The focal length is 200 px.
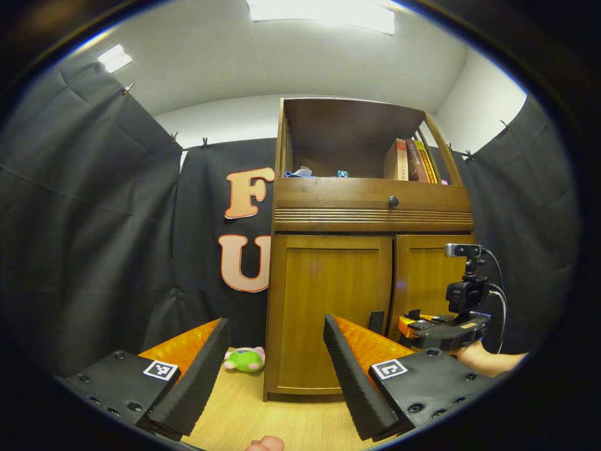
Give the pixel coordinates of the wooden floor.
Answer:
(257, 419)

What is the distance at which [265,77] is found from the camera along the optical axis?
5.408 ft

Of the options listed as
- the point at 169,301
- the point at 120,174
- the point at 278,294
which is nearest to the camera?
the point at 278,294

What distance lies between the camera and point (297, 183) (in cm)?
48.4

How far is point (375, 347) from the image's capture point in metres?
0.095

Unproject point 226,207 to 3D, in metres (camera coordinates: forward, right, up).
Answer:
(0.983, -0.379, 0.107)

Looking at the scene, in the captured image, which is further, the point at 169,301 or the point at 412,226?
the point at 169,301

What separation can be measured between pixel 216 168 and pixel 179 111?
1868mm

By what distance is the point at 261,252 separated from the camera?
35.94 inches

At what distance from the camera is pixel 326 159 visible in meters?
0.909

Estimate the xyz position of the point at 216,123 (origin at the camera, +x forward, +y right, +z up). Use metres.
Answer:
(1.744, -0.856, 1.249)

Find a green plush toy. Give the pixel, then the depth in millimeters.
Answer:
[245,359], 590 millimeters

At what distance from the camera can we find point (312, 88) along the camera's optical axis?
182.2 centimetres

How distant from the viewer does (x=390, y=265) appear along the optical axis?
1.393 ft

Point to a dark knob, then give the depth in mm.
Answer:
(392, 202), 443 mm

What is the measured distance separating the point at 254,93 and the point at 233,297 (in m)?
2.466

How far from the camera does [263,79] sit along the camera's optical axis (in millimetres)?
1686

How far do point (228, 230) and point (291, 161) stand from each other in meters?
0.490

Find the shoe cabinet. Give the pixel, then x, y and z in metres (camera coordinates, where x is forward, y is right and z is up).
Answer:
(369, 250), at (0.434, 0.158, -0.064)

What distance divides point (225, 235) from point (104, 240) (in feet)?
1.934
